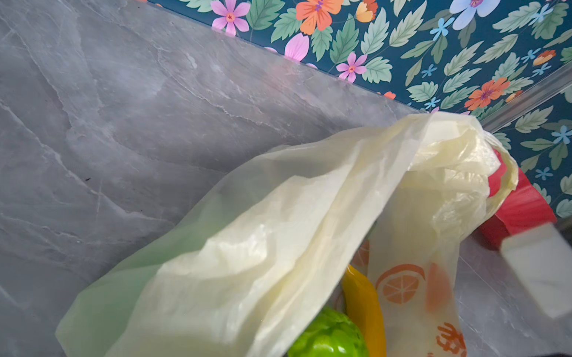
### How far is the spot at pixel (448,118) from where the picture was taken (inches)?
7.6 inches or so.

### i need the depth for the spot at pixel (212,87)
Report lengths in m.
Somewhere near 0.304 meters.

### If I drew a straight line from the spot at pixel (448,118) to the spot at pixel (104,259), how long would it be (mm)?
Around 264 millimeters, point to point.

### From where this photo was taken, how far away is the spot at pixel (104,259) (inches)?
The camera is 6.4 inches from the spot at pixel (104,259).

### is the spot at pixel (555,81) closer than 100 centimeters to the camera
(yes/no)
yes

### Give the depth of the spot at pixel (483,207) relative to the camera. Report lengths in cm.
I'd say 21.9 centimeters.

